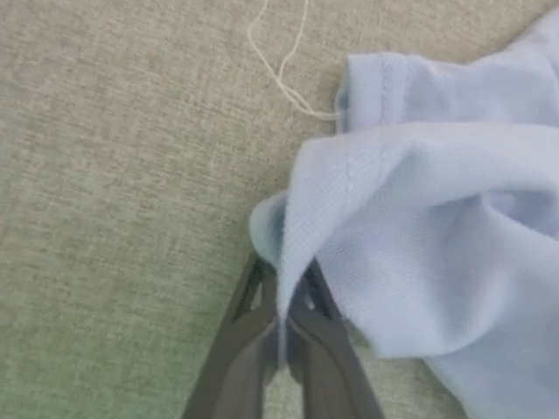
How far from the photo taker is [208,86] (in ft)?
0.385

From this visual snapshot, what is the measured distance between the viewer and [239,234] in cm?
11.1

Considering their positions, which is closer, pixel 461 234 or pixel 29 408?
pixel 29 408

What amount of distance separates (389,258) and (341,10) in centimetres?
8.0

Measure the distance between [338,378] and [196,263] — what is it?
0.162 feet

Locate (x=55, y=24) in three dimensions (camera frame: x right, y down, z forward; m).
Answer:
(-0.057, -0.047, 0.107)

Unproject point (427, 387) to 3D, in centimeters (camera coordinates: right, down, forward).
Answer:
(4.3, 5.1, 12.3)

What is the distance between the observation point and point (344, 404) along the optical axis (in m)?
0.066

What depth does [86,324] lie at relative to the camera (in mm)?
95

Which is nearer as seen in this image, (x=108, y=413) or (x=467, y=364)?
(x=108, y=413)

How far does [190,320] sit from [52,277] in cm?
3.3

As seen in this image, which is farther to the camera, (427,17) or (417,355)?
(427,17)

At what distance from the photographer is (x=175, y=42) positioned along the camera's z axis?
11.7cm

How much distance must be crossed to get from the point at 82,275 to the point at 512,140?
0.117 m

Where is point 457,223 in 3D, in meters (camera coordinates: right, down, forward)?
(0.050, 0.004, 0.124)

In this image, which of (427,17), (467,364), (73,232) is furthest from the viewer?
(427,17)

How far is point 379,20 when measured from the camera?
14.4 cm

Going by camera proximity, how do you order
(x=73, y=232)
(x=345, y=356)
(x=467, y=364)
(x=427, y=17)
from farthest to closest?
(x=427, y=17) → (x=467, y=364) → (x=73, y=232) → (x=345, y=356)

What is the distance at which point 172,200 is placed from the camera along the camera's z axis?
10.7 centimetres

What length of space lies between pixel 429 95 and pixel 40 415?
134 mm

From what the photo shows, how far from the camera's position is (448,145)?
0.112 m

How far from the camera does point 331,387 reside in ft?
0.228

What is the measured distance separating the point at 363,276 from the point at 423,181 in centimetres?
2.9
